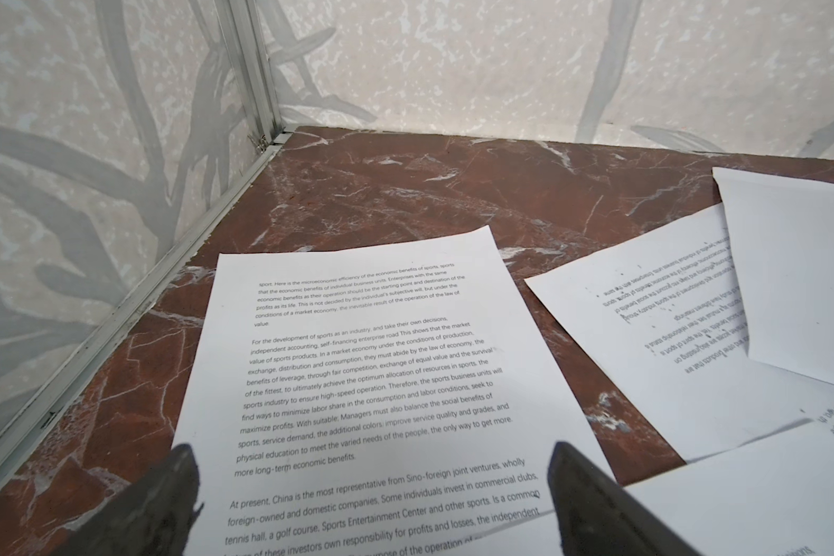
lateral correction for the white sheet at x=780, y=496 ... Right.
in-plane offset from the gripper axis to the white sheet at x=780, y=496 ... Right: 17.9 cm; down: 6.7 cm.
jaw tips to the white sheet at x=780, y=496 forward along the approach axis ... 3.2 cm.
